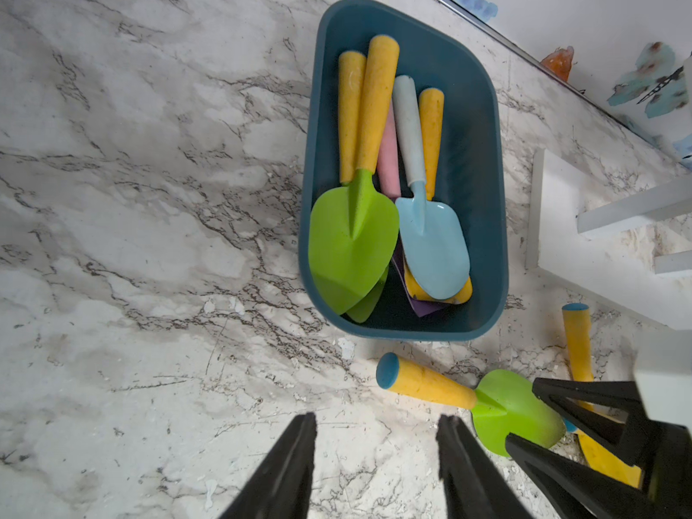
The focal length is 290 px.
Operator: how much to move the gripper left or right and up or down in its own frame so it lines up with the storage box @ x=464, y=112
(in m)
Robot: It's 0.090 metres to the right and 0.084 metres up.
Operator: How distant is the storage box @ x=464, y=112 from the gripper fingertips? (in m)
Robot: 0.293 metres from the fingertips.
